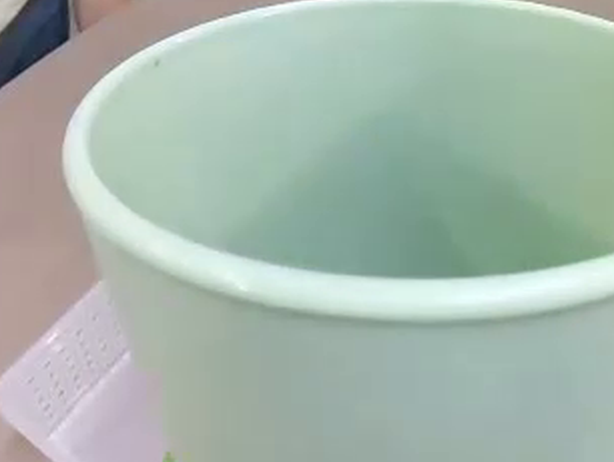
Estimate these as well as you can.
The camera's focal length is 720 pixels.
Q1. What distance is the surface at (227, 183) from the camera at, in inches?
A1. Approximately 4.6 in.

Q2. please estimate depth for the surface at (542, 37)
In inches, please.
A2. Approximately 4.3 in.

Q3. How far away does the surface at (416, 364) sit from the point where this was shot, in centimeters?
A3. Approximately 6.0 cm.

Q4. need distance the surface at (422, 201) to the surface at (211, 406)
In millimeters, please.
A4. Approximately 69 mm.

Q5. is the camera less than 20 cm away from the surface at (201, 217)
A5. Yes.

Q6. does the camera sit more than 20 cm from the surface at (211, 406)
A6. No.

